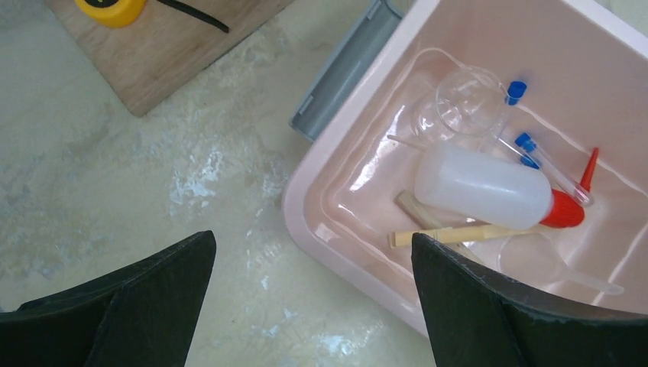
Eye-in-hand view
Prompt: The wooden stick @ [477, 232] to the white squeeze bottle @ [477, 185], how far? Answer in a sentence.
Response: Going straight from the wooden stick @ [477, 232] to the white squeeze bottle @ [477, 185] covers 2.2 in.

Prompt: Is the white squeeze bottle's width under 1 in?
Response: nope

Prompt: What is the maximum extent of the white squeeze bottle? Answer in a sentence.
Response: Based on the photo, the length of the white squeeze bottle is estimated at 4.6 in.

